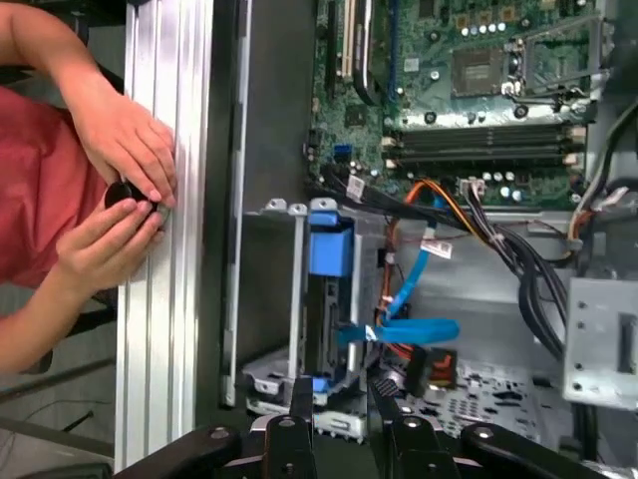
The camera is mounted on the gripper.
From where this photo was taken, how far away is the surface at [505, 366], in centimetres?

36.1

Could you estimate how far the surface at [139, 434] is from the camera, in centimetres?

52.7

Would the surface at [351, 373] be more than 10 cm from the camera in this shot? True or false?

True.

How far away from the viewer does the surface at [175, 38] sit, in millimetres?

510

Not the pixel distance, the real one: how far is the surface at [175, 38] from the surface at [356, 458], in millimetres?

525

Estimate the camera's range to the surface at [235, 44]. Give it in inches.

10.4

